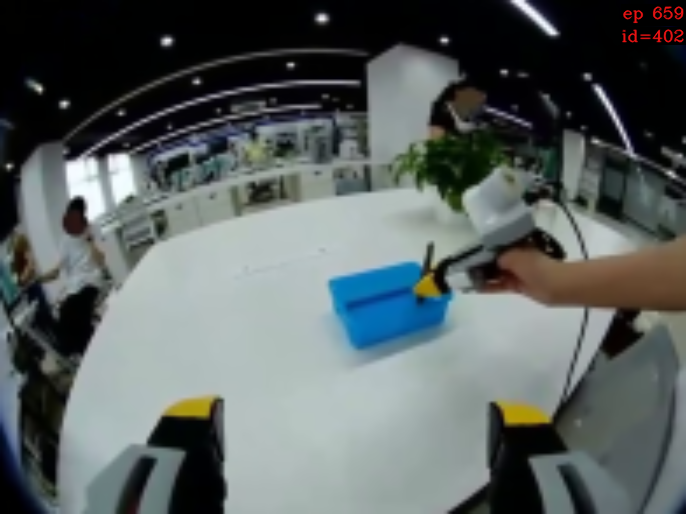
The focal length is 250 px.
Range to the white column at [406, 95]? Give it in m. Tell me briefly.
The white column at [406, 95] sits about 2.50 m away.
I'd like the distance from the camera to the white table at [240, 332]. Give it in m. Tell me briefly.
Somewhere near 0.38 m.
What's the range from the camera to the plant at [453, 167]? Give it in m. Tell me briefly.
Estimated at 0.60 m.
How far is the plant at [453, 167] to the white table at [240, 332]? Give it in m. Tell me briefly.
It's about 0.64 m.
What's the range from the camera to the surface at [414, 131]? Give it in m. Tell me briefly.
Looks like 2.62 m.
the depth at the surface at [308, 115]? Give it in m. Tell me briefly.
The depth is 4.68 m.
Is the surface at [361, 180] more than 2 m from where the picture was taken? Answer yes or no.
yes
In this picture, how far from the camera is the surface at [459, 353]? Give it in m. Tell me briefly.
I'd estimate 0.31 m.
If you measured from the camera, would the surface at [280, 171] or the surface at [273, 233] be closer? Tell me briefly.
The closer one is the surface at [273, 233].
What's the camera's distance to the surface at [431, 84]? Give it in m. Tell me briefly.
It's roughly 2.33 m from the lens.
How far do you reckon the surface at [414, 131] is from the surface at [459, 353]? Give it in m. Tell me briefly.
It's about 2.92 m.
